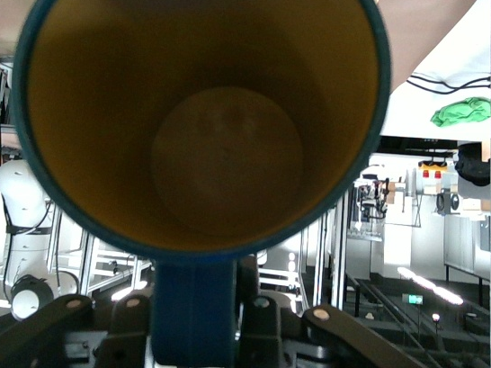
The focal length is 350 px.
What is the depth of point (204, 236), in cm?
9.5
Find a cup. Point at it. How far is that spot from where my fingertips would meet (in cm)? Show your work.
Where the fingertips would meet: at (219, 287), depth ~ 16.4 cm
Cup: at (202, 98), depth ~ 15.5 cm
Forward = object depth - fingertip depth = 15.5 - 16.4 = -0.9 cm
Right of the fingertips ~ -0.7 cm
Down from the fingertips ~ -8.8 cm
Total distance = sqrt(forward**2 + right**2 + down**2) = sqrt((-0.9)**2 + (-0.7)**2 + (-8.8)**2) = 8.9 cm
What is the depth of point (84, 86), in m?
0.101
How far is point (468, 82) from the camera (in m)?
0.881
